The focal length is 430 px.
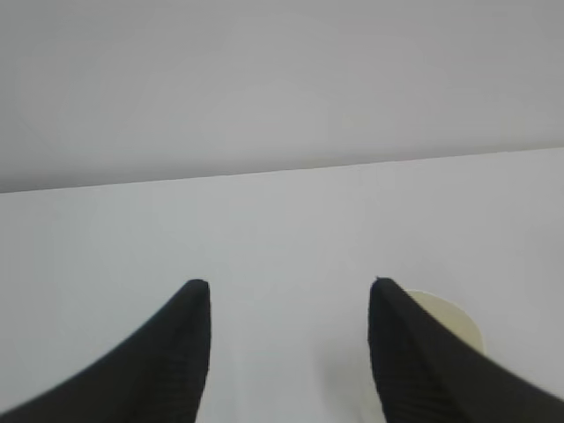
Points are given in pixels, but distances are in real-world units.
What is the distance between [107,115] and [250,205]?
0.193 metres

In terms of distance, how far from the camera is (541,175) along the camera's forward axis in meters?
0.598

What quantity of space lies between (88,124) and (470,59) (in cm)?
47.2

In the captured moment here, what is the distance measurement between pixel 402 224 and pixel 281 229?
5.47 inches

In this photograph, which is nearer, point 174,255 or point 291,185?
point 174,255

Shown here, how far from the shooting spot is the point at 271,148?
0.580 m

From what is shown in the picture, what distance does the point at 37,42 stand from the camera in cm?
43.7

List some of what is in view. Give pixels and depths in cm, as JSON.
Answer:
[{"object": "cup", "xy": [454, 315], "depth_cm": 27.7}]

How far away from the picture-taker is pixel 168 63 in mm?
477

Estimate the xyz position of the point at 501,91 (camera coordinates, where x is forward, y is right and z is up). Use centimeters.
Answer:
(59.5, 29.9, 14.4)

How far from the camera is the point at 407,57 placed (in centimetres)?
53.2

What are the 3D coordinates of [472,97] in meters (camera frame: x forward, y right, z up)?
(0.591, 0.258, 0.135)

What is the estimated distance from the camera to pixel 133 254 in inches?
17.27

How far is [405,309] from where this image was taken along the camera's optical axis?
0.318 feet

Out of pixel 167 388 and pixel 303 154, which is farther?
pixel 303 154

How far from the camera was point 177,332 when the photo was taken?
88 mm

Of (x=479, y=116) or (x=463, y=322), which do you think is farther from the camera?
(x=479, y=116)

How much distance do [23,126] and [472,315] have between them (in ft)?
1.655
